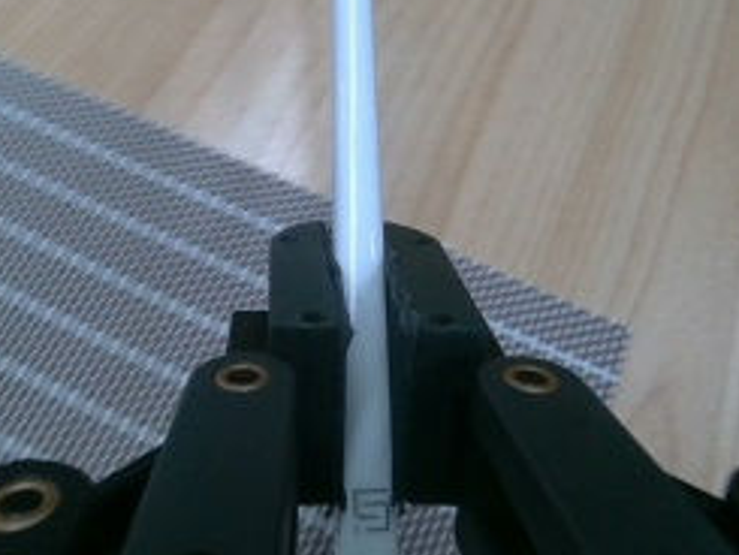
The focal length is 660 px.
Operator: Between pixel x=577, y=279 and pixel x=637, y=34, how far is it (cm)?
Robot: roughly 7.7 cm
Operator: how far away is pixel x=502, y=185 from the camera in this shot
I need it in cm.
Robot: roughly 15.6 cm
Operator: If I'm looking through this camera, how far away is pixel x=221, y=330 (cm)?
Robot: roughly 13.1 cm
Operator: What is the distance between the camera and pixel x=637, y=34 (cm)?
Robot: roughly 18.1 cm
Operator: How far is pixel x=595, y=40 from where the picture was taken (cm)?
Robot: roughly 17.8 cm
Operator: Is pixel x=438, y=31 nearer the camera than pixel x=577, y=279, or is it the reverse?
Robot: pixel x=577, y=279
